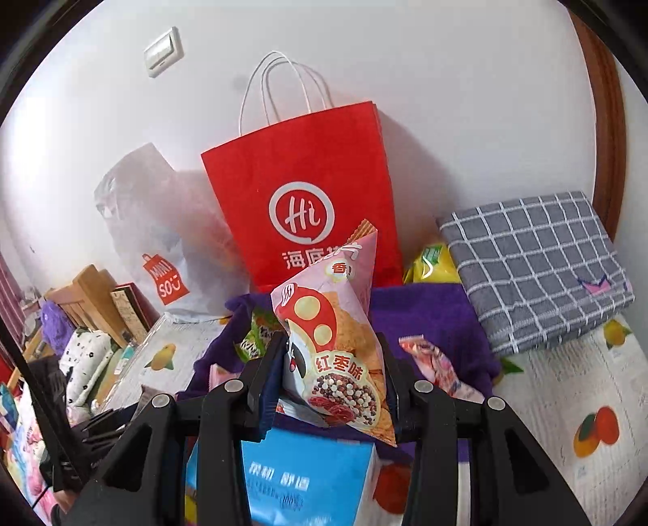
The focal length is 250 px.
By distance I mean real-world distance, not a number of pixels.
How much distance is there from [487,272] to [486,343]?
101mm

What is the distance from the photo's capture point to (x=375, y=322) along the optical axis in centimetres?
32.1

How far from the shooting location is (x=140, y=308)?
2.161 ft

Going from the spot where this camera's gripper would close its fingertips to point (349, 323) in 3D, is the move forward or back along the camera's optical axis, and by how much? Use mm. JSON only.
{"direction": "back", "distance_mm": 44}

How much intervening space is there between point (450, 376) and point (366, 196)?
0.214 metres

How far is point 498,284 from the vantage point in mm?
259

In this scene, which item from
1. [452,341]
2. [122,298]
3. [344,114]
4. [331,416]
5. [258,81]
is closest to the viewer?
[331,416]

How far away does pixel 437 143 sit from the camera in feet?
1.021

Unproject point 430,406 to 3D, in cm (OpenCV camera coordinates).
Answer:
(3.1, 4.0, 6.4)

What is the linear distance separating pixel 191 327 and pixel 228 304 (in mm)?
113

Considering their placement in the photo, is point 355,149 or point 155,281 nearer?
point 355,149

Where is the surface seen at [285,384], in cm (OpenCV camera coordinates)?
(-1.7, 4.4, 9.2)

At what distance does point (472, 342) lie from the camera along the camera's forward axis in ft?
0.745

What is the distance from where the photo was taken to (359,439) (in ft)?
0.562

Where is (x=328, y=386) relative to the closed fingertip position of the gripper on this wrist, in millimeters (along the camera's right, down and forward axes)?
(-1, 1, -51)

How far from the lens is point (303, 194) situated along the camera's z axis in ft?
0.926

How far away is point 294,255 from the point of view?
341mm

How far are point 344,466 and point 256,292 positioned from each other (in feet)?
1.091

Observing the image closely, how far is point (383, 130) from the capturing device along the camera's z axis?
315 mm

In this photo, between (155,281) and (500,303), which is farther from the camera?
(155,281)

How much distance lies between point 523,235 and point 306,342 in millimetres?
375

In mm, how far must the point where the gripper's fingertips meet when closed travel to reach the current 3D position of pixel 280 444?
107

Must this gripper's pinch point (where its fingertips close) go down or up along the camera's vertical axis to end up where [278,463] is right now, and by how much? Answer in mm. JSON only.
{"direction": "down", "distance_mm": 104}

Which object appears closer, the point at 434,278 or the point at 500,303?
the point at 500,303

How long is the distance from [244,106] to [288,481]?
0.463 meters

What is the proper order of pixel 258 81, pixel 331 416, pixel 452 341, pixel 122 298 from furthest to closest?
pixel 122 298 > pixel 258 81 > pixel 452 341 > pixel 331 416

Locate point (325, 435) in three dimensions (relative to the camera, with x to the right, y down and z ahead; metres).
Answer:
(-0.003, 0.134, 0.179)
